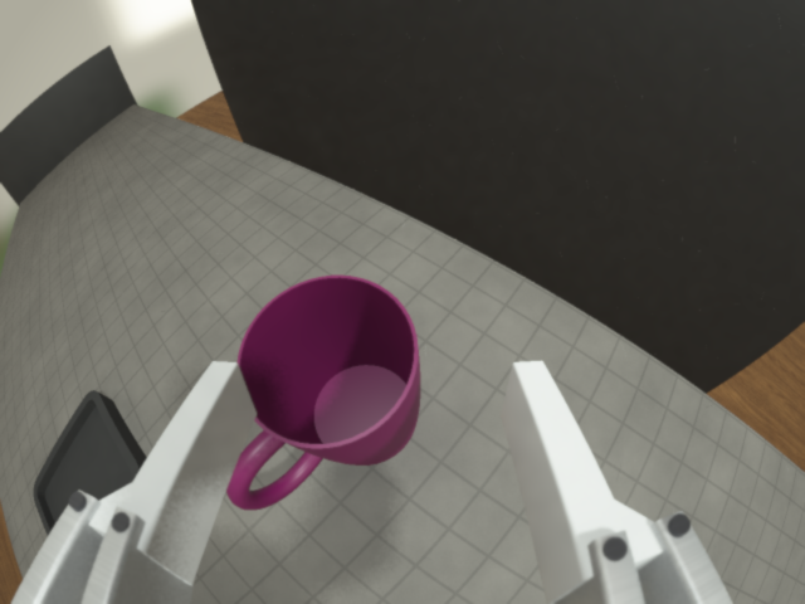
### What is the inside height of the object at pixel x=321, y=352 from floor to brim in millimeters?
83

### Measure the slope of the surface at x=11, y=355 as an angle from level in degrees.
0

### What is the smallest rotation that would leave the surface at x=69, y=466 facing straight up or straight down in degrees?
0

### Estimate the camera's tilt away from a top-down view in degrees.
34

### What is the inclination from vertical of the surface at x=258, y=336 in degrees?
0

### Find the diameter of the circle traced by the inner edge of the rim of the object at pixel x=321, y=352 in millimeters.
68

